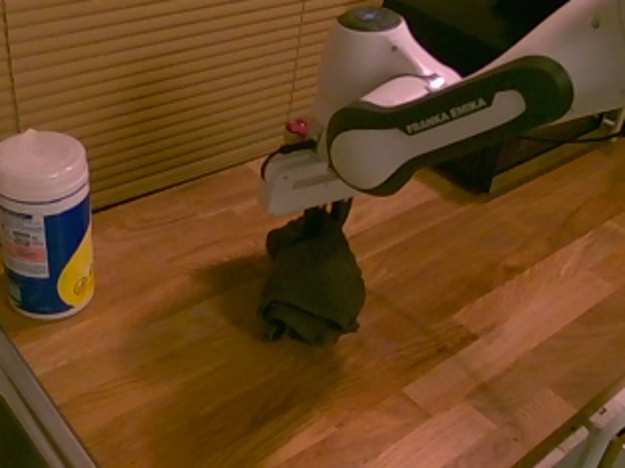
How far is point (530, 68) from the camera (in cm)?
65.6
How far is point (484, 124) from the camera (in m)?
0.69
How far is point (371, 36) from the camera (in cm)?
82.2
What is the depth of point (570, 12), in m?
0.66
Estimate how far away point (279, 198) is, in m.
0.95
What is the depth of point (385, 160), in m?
0.76
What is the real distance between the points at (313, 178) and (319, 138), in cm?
5.5
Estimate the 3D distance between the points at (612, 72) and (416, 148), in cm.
17.8
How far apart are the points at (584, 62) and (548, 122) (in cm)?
5.7
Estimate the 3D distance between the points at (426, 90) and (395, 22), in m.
0.08
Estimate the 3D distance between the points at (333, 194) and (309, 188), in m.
0.04
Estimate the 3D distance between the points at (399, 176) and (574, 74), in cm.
18.7
